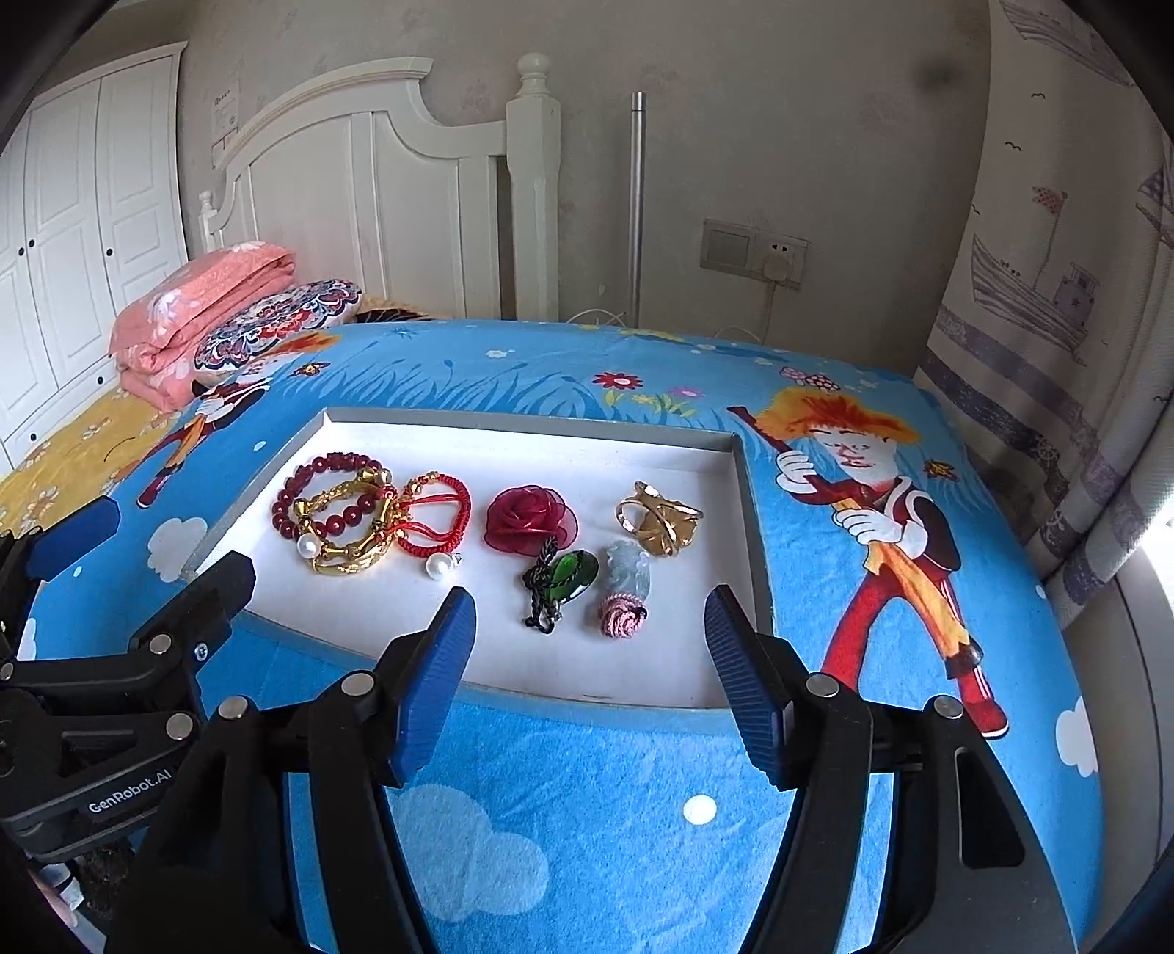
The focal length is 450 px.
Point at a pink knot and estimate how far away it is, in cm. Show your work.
Pixel: (621, 614)
Edges: (600, 616), (646, 616)
Size in pixels = 646 - 600 = 46 px
Physical size ≈ 1.9 cm
Depth = focal length * physical size / size in pixels = 450 * 1.9 / 46 = 18.6 cm
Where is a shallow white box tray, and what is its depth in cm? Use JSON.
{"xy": [662, 667], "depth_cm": 18.1}
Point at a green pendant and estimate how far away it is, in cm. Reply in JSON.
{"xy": [577, 568], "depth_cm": 21.3}
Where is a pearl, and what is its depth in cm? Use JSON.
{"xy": [307, 544], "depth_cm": 20.7}
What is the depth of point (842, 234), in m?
0.561
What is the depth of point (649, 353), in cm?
42.5
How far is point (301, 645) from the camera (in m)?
0.163
